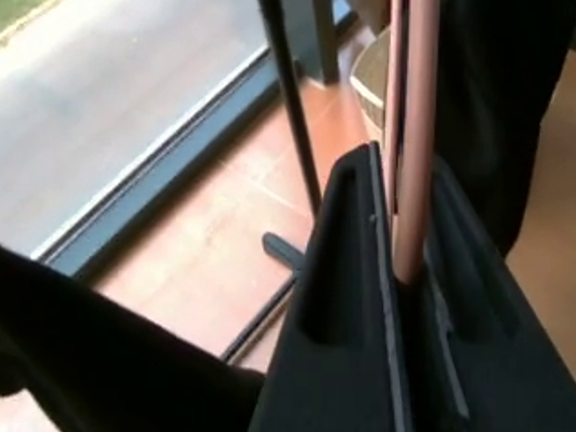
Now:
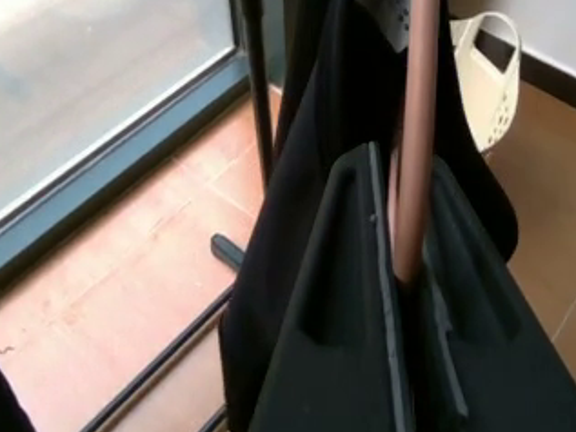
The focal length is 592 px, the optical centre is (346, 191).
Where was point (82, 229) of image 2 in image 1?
[144, 235]
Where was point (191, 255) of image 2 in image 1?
[244, 255]
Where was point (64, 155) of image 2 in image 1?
[121, 165]
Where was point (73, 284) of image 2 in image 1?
[140, 287]
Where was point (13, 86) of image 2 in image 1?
[68, 103]
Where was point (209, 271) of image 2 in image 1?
[263, 269]
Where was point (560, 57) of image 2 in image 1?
out of view
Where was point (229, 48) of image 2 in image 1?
[264, 46]
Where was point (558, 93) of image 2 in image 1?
out of view
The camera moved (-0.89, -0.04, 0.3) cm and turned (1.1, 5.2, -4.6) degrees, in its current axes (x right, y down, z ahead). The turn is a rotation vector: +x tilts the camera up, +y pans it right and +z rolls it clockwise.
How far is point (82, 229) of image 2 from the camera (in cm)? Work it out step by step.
In image 1: (144, 235)
Lens distortion: small
Without the rotation = (144, 235) rotated by (-1.1, -5.2, 4.6) degrees = (78, 229)
Shift in x = 78 − 82 = -4 px, too small to triangulate
Depth ≈ 128.7 cm
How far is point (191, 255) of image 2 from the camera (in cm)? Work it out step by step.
In image 1: (244, 255)
Lens distortion: small
Without the rotation = (244, 255) rotated by (-1.1, -5.2, 4.6) degrees = (182, 257)
Shift in x = 182 − 191 = -9 px, too small to triangulate
Depth ≈ 125.8 cm
